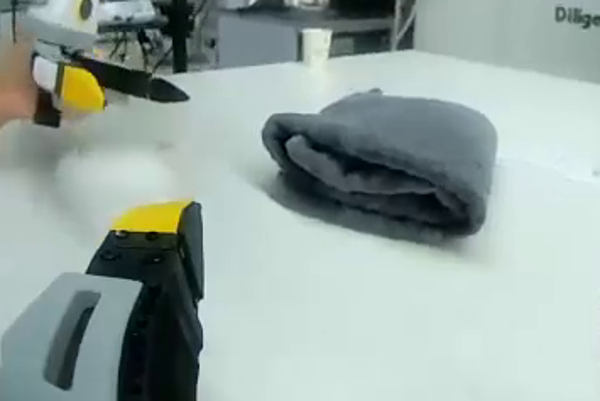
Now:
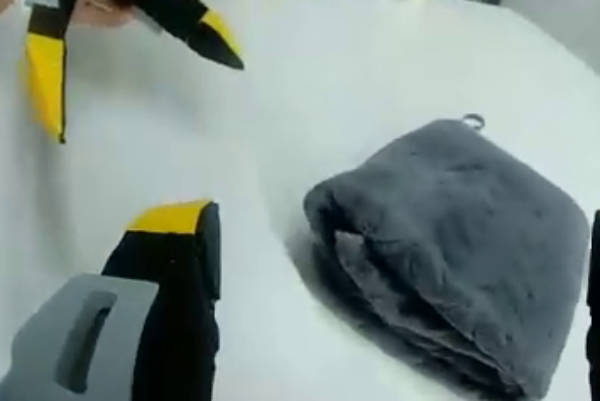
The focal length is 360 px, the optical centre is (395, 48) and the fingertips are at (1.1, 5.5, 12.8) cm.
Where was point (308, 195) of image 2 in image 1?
[263, 130]
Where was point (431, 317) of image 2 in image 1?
[365, 167]
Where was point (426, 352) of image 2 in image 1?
[381, 213]
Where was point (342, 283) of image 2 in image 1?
[303, 185]
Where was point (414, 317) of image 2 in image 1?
[353, 174]
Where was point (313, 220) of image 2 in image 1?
[271, 148]
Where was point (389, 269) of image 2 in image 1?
[325, 147]
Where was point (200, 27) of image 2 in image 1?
[155, 82]
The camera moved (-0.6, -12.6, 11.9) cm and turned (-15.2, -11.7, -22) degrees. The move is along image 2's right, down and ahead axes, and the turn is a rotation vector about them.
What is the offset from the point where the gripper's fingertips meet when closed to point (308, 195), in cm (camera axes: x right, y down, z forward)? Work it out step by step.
In image 1: (263, 130)
Lens distortion: significant, but it mostly cancels in the depth
With the camera's turn undone = (263, 130) rotated by (15.2, 11.7, 22) degrees = (339, -5)
Shift in y = -5 − 195 = -200 px
Pixels from centre = -5 − 48 = -53 px
Depth = (focal length × move down − pixels from centre × move ahead) / shift = (360 × (-12.6) − (-53) × 11.9) / (-200) = (-4536 − (-630.7)) / (-200) = -3905.3 / (-200) = 19.5 cm
Right of the camera ≈ -5.2 cm
Down from the camera ≈ 8.7 cm
Offset = (right, down, depth) − fingertips = (-5.2, 8.7, 19.5) − (1.1, 5.5, 12.8) = (-6.3, 3.2, 6.7) cm
Would closing now pinch that exact spot? no
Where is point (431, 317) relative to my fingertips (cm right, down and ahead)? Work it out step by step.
In image 1: (365, 167)
Lens distortion: too large to triangulate
Depth by eye ≈ 15.0 cm
Right of the camera ≈ 1.9 cm
Down from the camera ≈ 14.1 cm
Offset = (right, down, depth) − fingertips = (1.9, 14.1, 15.0) − (1.1, 5.5, 12.8) = (0.8, 8.6, 2.2) cm
Would closing now pinch that exact spot? no
